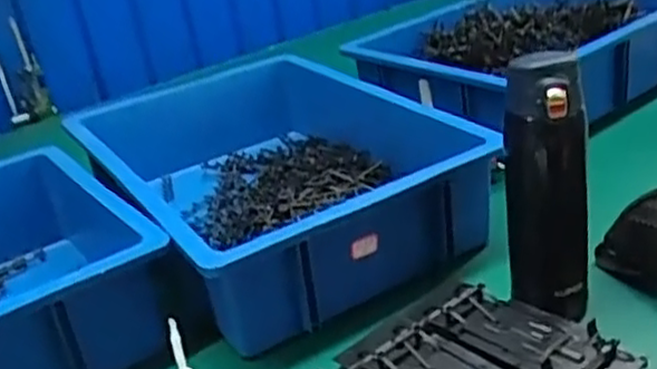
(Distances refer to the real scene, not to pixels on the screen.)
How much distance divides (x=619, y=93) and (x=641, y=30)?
0.133m

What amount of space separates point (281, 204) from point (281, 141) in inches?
9.91

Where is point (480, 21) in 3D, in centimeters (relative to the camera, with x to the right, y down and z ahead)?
(21.2, -22.8, 107.3)

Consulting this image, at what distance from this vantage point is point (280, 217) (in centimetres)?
77.6

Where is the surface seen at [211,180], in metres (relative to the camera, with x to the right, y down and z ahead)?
(-0.139, -0.005, 0.932)

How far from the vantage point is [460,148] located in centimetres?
74.9

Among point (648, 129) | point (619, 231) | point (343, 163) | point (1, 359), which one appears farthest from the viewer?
point (648, 129)

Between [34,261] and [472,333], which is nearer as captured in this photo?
[472,333]

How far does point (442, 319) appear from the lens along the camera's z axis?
627 millimetres

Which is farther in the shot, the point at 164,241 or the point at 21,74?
the point at 21,74

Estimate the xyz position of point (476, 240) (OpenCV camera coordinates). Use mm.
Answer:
(144, 54, 745)

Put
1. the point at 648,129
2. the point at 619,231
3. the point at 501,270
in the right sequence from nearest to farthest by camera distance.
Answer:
the point at 619,231 → the point at 501,270 → the point at 648,129

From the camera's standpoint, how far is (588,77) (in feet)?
3.232

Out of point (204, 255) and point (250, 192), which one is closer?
point (204, 255)

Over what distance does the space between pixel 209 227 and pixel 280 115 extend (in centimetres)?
23.4

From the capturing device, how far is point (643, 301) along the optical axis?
63.4 centimetres

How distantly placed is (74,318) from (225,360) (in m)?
0.123

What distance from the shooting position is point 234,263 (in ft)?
1.914

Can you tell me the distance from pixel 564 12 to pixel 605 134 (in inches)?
8.54

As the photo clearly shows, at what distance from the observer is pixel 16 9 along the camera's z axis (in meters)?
2.325

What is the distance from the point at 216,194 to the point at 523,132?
41.9 cm

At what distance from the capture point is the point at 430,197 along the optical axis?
2.236 ft

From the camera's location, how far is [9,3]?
231.7 centimetres
